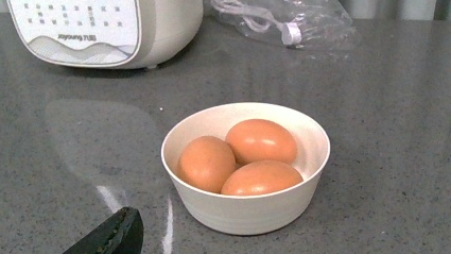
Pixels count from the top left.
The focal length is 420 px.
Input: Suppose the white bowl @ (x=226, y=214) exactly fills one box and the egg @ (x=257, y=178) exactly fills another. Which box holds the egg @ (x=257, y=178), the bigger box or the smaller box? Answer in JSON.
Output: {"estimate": "the smaller box"}
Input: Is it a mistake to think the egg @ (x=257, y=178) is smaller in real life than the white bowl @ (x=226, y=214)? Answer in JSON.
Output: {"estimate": "no"}
